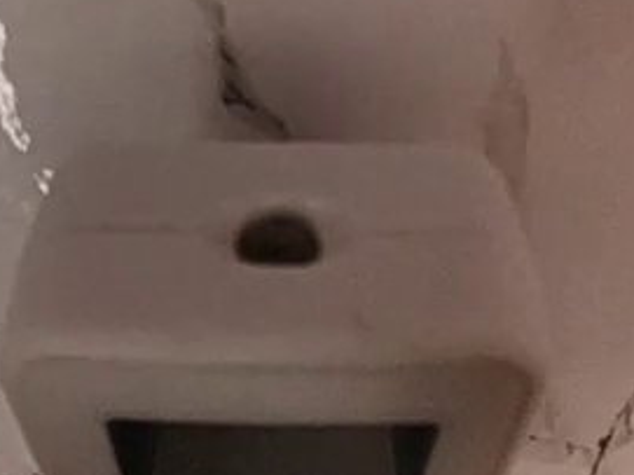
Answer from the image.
Give me the range from the camera to the surface at (61, 33).
A. 4.2 cm B. 7.4 cm
=> B. 7.4 cm
Give me the range from the camera to the surface at (391, 223).
A. 1.0 cm B. 1.8 cm C. 5.5 cm D. 3.1 cm
=> C. 5.5 cm
Give me the range from the camera to the surface at (17, 122).
A. 7.9 cm B. 15.4 cm
=> A. 7.9 cm
Give me the range from the camera to the surface at (83, 141).
A. 17.4 cm B. 8.2 cm C. 37.3 cm
=> B. 8.2 cm
Give me the range from the camera to the surface at (256, 317).
A. 3.2 cm B. 4.9 cm
=> B. 4.9 cm
Give me the range from the camera to the surface at (607, 99).
A. 8.6 cm B. 4.2 cm
=> A. 8.6 cm
What's the camera depth reading for the surface at (401, 1)?
A. 7.6 cm B. 52.8 cm C. 14.5 cm D. 27.7 cm
=> A. 7.6 cm
